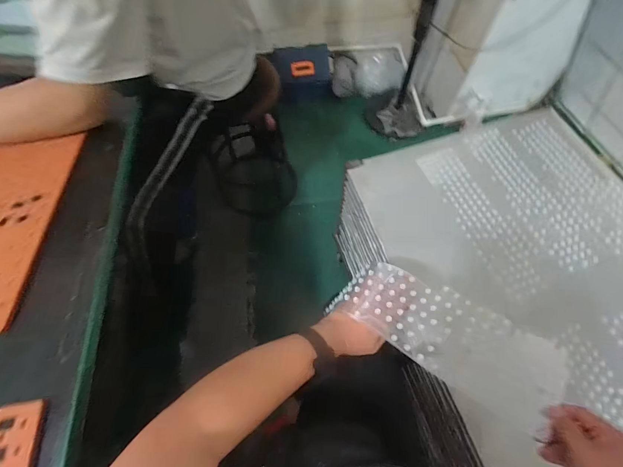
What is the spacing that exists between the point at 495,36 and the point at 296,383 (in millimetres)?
1435

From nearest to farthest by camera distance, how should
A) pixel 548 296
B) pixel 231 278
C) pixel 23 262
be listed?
pixel 23 262 < pixel 548 296 < pixel 231 278

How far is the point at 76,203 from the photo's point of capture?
433 mm

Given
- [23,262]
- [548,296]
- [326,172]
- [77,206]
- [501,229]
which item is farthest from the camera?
[326,172]

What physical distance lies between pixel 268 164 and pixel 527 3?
108.5cm

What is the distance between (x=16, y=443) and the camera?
297mm

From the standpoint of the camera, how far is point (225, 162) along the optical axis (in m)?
1.262

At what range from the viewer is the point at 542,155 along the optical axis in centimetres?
76.5

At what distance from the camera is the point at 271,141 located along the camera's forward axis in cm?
118.5

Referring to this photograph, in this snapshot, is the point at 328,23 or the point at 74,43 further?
the point at 328,23

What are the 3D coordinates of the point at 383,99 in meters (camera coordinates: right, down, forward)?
(0.381, -0.716, 1.553)

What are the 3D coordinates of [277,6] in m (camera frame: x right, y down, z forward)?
(-0.160, -1.064, 1.367)

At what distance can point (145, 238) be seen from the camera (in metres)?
0.805

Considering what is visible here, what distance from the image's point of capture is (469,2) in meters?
1.159

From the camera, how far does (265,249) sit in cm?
124.1

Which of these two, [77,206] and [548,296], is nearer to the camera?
[77,206]

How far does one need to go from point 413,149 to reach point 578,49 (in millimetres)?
392

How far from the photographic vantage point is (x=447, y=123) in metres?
1.490

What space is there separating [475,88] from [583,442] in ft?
4.549

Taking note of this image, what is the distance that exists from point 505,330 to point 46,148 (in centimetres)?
77.9

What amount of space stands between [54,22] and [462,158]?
0.841 metres

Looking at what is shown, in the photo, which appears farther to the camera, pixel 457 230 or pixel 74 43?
pixel 457 230

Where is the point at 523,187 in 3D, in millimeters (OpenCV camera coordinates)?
(530, -116, 729)
